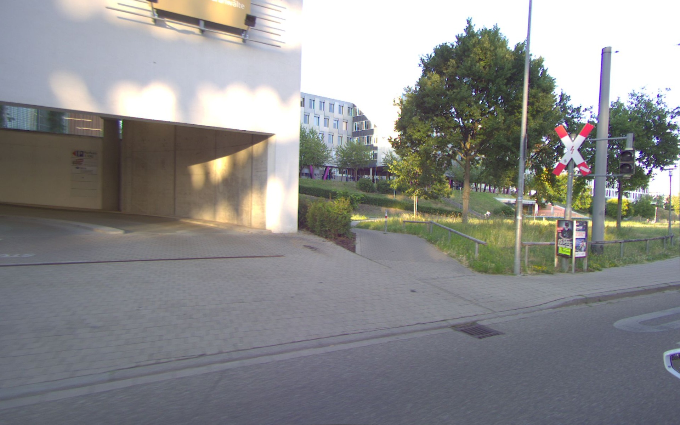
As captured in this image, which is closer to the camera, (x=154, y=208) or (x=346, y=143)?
(x=154, y=208)

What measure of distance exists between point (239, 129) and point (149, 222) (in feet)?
16.1

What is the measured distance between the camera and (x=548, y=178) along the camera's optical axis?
25.8m

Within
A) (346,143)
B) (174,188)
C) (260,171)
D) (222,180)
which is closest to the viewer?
(260,171)

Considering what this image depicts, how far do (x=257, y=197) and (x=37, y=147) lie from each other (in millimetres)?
12504

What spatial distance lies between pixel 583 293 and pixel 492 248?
4.22 meters

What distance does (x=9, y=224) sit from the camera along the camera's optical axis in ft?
35.1

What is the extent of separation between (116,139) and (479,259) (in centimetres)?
1872

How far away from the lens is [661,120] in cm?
2440

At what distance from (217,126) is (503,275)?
1004 centimetres

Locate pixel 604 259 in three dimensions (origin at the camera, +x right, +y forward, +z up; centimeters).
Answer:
(741, 986, -122)

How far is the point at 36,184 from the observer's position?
17.1 meters

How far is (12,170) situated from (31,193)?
48.1 inches

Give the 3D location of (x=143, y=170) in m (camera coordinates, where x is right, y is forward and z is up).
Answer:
(-9.45, 16.59, 2.03)

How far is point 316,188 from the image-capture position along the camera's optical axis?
55755 mm

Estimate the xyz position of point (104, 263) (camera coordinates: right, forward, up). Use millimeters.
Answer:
(-4755, 6966, -927)

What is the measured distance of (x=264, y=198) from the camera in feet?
42.5

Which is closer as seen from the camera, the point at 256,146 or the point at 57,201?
the point at 256,146

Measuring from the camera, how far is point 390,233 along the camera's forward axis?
13715mm

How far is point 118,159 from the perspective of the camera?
1848cm

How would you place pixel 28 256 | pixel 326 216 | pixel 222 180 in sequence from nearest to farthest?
pixel 28 256 < pixel 326 216 < pixel 222 180

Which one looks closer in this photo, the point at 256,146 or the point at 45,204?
the point at 256,146

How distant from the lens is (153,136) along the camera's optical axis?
1639cm
